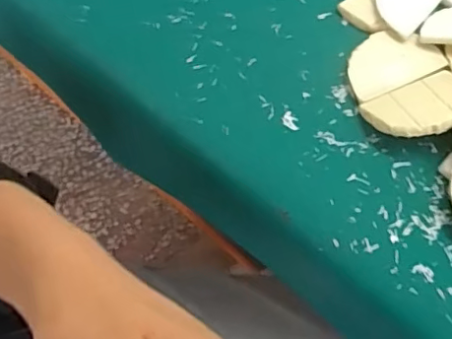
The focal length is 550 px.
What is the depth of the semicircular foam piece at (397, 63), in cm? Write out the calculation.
Edge pixels: (351, 89), (441, 52)
Actual size: about 6.8 cm
Apparent size = sqrt((441 - 351)^2 + (89 - 52)^2) = 97 px
Depth = focal length * actual size / apparent size = 550 * 6.8 / 97 = 38.6 cm
